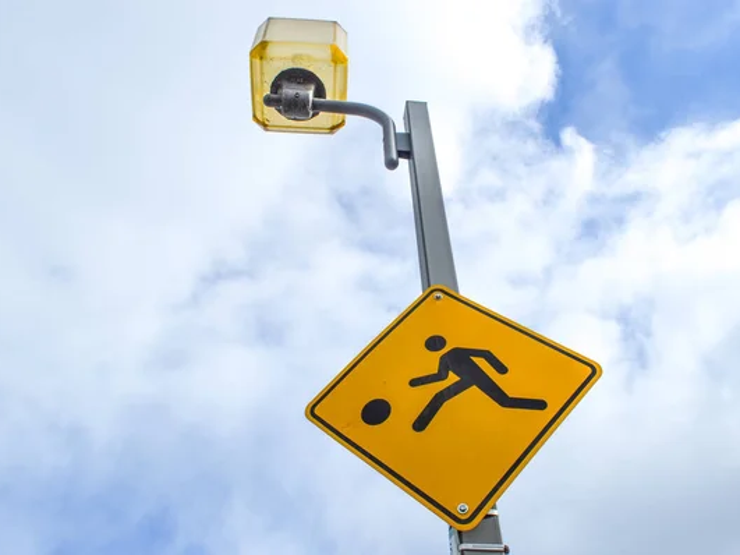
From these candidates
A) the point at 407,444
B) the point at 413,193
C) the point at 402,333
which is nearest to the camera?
the point at 407,444

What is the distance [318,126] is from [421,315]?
6.01 feet

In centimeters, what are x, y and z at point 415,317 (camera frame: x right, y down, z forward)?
(19, 16, 245)

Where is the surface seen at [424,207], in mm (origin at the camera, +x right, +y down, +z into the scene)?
(256, -331, 2852)

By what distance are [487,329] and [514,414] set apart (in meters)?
0.43

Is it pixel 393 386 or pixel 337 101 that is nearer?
pixel 393 386

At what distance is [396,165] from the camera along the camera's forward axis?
3.04 meters

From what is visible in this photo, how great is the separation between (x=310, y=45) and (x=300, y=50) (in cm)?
6

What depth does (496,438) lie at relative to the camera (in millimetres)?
2009

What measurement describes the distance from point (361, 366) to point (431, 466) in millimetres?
515

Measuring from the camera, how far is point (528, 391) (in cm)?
217

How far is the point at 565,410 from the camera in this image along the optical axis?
212 cm

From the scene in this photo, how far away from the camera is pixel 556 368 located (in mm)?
2273

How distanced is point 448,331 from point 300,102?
1.66 meters

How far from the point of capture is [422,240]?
108 inches

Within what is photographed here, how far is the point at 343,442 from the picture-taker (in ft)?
6.94

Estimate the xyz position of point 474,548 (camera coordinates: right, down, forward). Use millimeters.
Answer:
(308, 799, 1781)

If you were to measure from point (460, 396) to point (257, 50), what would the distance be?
7.48 ft

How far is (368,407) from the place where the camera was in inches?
85.5

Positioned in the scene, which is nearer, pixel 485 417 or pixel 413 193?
pixel 485 417

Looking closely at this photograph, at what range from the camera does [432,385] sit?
7.13 feet

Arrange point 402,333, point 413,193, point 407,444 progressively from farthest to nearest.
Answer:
point 413,193 > point 402,333 > point 407,444
